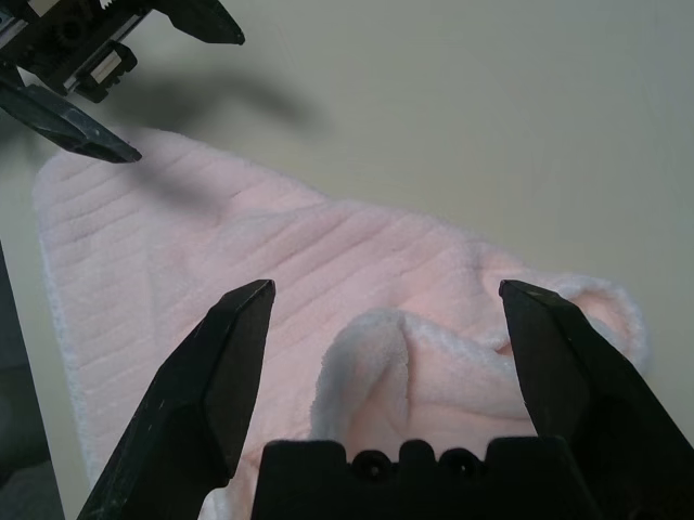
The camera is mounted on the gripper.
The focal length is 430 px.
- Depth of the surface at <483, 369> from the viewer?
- Maybe 20.2 cm.
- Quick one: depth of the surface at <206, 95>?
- I'd estimate 29.2 cm.
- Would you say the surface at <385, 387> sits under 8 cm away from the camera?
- No
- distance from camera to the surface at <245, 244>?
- 24.5 cm from the camera.
